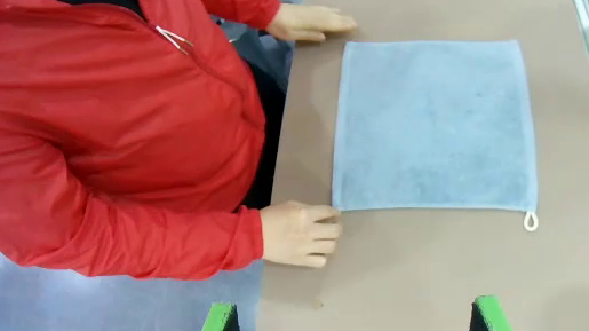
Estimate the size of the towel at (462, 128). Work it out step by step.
True span ≈ 35.8 cm
Edge pixels: (335, 128), (533, 128)
Apparent span = 533 - 335 = 198 px
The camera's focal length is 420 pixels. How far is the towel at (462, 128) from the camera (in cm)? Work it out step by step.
Distance from the camera = focal length · true span / apparent span = 420 · 35.8 / 198 = 75.9 cm
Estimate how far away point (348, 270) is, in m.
0.668
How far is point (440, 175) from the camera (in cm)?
68.8
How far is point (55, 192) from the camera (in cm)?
37.8
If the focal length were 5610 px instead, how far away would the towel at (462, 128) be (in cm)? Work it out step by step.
Distance from the camera = focal length · true span / apparent span = 5610 · 35.8 / 198 = 1014.3 cm
